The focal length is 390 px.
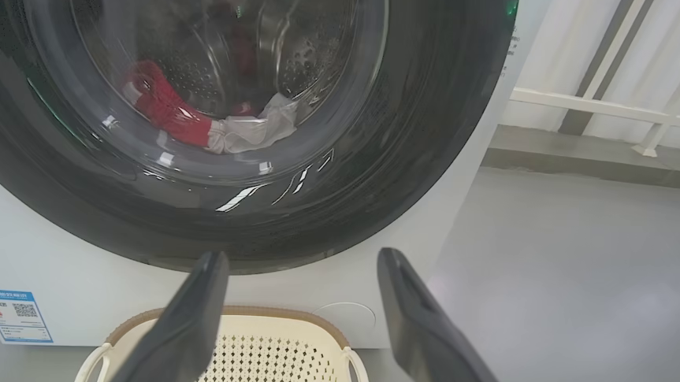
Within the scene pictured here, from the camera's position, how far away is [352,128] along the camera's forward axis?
0.386 m

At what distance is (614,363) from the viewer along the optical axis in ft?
2.384

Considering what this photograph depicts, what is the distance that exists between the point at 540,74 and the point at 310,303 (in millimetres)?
1433

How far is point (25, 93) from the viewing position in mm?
311

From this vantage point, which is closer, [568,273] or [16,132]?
[16,132]

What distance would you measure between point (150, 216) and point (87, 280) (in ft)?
0.514

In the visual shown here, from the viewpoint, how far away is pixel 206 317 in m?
0.079

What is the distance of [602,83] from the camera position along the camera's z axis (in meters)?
1.608

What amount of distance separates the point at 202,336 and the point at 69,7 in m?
0.402

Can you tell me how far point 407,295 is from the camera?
8.4 cm

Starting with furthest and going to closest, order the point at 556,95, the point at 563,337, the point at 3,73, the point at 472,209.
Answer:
the point at 556,95, the point at 472,209, the point at 563,337, the point at 3,73

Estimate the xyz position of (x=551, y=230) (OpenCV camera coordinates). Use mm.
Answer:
(582, 113, 1114)

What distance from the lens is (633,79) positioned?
1.615 metres

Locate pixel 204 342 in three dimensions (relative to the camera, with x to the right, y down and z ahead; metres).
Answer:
(-0.029, 0.033, 0.079)

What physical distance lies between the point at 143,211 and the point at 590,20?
66.08 inches

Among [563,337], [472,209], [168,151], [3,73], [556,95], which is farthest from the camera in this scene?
[556,95]

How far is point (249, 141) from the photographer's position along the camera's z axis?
46.8 centimetres

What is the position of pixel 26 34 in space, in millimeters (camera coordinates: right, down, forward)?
(-265, -134, 307)

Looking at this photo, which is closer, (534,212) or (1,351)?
(1,351)

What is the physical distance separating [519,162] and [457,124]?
1211mm

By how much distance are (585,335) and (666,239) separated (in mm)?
660

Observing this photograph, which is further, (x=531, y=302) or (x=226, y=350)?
(x=531, y=302)

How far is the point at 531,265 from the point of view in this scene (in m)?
0.946
